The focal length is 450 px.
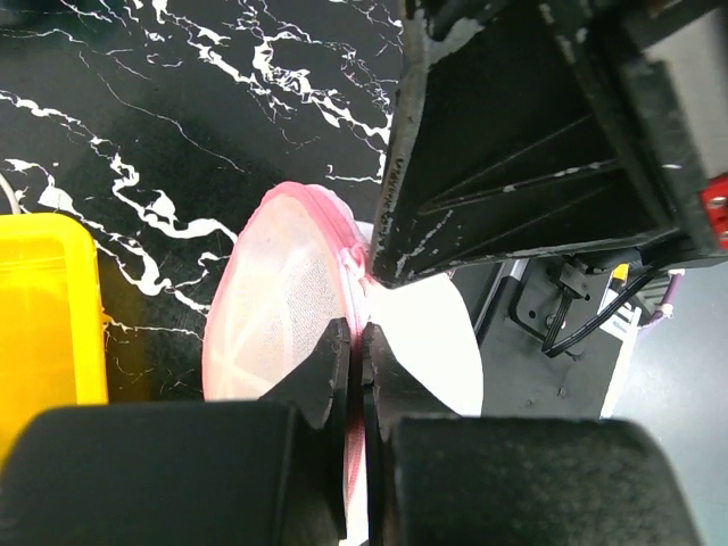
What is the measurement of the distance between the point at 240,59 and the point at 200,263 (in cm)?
15.6

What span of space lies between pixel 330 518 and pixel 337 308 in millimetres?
84

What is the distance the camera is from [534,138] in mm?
94

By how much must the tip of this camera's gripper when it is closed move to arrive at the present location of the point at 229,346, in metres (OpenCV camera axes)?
(-0.057, 0.011, 0.043)

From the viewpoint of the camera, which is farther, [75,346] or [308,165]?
[308,165]

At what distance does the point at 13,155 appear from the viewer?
27.1 cm

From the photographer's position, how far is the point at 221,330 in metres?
0.199

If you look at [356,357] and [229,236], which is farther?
[229,236]

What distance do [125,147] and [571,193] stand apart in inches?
11.26

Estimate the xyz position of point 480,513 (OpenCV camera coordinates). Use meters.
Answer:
(0.008, 0.016, 0.030)

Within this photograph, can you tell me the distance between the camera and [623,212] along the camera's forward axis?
0.097 m

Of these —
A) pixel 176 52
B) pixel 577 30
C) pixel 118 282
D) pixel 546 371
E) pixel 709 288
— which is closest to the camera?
pixel 577 30

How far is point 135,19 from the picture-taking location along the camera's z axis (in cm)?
30.8

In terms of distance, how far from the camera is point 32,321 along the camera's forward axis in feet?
0.836

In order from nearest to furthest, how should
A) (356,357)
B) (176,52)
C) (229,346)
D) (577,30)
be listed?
(577,30) → (356,357) → (229,346) → (176,52)

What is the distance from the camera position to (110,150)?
28.7 centimetres

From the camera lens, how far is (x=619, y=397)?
364mm

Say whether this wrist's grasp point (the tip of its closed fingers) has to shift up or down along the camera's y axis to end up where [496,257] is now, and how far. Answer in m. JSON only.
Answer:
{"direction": "up", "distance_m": 0.025}

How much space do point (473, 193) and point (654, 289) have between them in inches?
14.67

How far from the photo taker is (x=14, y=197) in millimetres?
266

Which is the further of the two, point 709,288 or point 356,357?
point 709,288

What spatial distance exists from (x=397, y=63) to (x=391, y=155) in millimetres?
305

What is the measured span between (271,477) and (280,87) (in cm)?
33.9

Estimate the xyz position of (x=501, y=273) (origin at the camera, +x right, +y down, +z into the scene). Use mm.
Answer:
(111, -3, 363)

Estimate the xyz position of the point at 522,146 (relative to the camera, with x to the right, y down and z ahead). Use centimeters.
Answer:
(3.4, -2.8, 9.6)

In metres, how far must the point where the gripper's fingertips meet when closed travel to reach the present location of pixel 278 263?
0.051

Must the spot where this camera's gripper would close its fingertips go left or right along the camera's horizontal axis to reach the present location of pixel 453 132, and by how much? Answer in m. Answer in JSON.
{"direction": "right", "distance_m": 0.021}
